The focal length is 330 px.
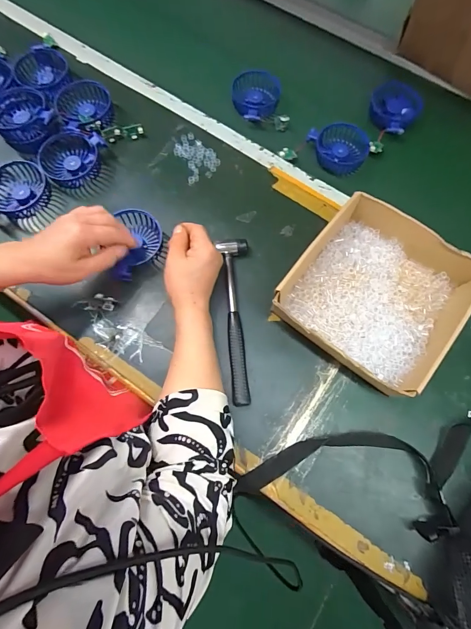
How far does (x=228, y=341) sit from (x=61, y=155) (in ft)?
1.29

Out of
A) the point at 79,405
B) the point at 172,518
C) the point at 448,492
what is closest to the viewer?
the point at 172,518

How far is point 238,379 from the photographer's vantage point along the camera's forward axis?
0.43 meters

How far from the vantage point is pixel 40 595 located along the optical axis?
172 mm

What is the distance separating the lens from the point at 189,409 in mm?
365

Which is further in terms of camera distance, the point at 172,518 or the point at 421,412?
the point at 421,412

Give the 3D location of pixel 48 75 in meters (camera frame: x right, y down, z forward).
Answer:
(-0.315, -0.403, 0.550)

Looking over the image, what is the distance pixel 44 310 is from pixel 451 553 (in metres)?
0.59

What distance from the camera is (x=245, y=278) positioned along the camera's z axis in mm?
491

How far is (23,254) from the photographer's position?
1.215 ft

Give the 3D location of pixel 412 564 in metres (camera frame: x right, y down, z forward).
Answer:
(0.206, 0.292, 0.381)

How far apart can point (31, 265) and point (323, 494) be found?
0.44m

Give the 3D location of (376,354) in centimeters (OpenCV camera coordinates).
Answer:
(18.5, 5.3, 42.8)

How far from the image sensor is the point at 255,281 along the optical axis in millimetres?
488

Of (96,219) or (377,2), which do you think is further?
(377,2)

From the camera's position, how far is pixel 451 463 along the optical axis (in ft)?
1.29

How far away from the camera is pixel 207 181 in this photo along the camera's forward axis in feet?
1.74

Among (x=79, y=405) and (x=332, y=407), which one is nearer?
(x=79, y=405)

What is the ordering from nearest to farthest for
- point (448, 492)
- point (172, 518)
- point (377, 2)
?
point (172, 518) < point (448, 492) < point (377, 2)

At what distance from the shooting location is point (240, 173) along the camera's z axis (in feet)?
1.74

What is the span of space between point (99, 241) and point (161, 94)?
346mm

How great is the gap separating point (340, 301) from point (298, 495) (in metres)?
0.26

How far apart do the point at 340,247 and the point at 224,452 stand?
326 mm
